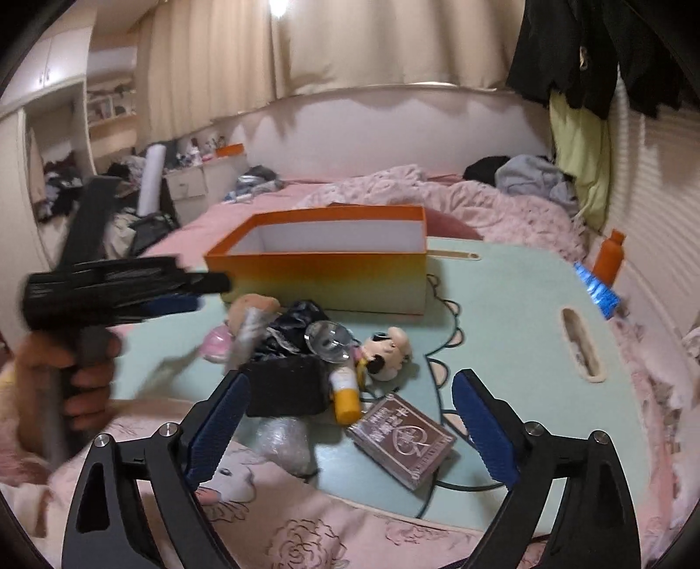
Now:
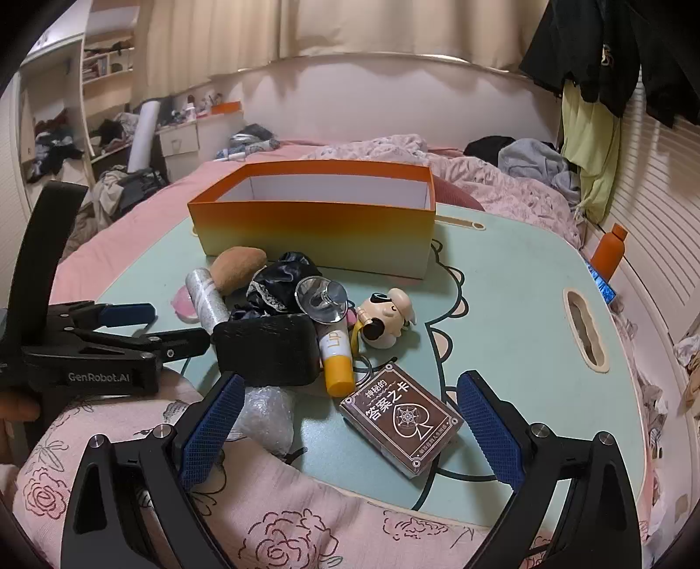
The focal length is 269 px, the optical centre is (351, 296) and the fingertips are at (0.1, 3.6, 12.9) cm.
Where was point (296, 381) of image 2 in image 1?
[309, 411]
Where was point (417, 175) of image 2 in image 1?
[411, 215]
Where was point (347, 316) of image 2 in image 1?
[353, 354]
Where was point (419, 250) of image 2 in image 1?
[416, 288]
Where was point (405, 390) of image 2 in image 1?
[405, 415]
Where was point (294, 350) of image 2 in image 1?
[306, 384]
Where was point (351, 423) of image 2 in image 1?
[360, 446]
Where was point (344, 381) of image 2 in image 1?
[351, 410]
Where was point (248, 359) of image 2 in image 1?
[267, 394]
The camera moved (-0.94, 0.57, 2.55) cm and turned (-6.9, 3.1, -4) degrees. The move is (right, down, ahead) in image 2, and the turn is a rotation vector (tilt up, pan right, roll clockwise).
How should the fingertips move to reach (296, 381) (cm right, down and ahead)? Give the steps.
In image 1: (309, 411)
Lens distortion: small
With the camera's turn undone = (309, 411) rotated by (6.9, -3.1, 4) degrees = (289, 372)
Parallax in y = 372 - 381 = -9 px, too small to triangulate
Depth by eye ≈ 13.7 cm
Right of the camera ≈ -2.9 cm
Down from the camera ≈ 4.5 cm
From the fingertips = (right, down, depth) - fingertips = (-2.9, 4.5, 13.7) - (0.1, 3.6, 12.9) = (-3.0, 0.9, 0.8) cm
Between the fingers? maybe
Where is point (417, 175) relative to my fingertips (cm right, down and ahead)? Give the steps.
In image 1: (411, 215)
Lens distortion: too large to triangulate
Depth by eye ≈ 28.1 cm
Right of the camera ≈ 7.6 cm
Down from the camera ≈ -13.9 cm
From the fingertips = (right, down, depth) - fingertips = (7.6, -13.9, 28.1) - (0.1, 3.6, 12.9) = (7.5, -17.5, 15.2) cm
Between the fingers? no
